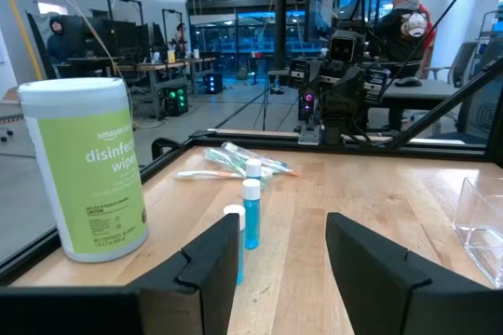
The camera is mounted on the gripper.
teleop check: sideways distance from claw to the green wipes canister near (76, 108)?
Probably 19.5 centimetres left.
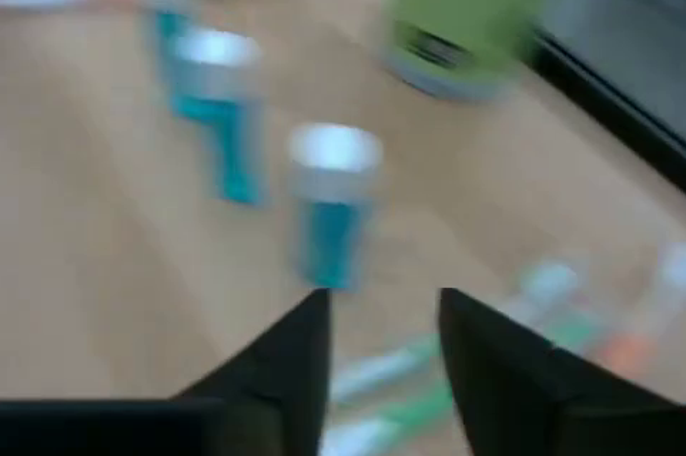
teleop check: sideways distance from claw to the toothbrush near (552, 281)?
Probably 10.4 centimetres right.
